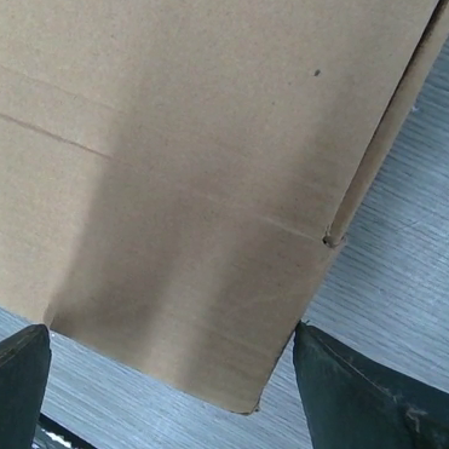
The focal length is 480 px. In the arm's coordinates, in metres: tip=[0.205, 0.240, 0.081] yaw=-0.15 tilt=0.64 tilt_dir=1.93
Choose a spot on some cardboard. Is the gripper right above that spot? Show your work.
Cardboard: pixel (138, 161)
Spot straight below the gripper: (166, 332)
Gap right in the picture ≈ -0.006 m
Gap up in the picture ≈ 0.052 m
Picture right, in the arm's axes = (cos(yaw), sin(yaw)) = (cos(-0.15), sin(-0.15)) = (0.989, -0.149)
Picture up, in the arm's axes = (-sin(yaw), cos(yaw)) = (0.149, 0.989)
Move = gap right × picture right + gap up × picture up = -0.006 × (0.989, -0.149) + 0.052 × (0.149, 0.989) = (0.002, 0.052) m
New position = tip + move = (0.205, 0.240) + (0.002, 0.052) = (0.207, 0.292) m
Distance to move = √(0.002² + 0.052²) = 0.052 m
Lined up (within 0.02 m)? 0.052 ≥ 0.02, so no
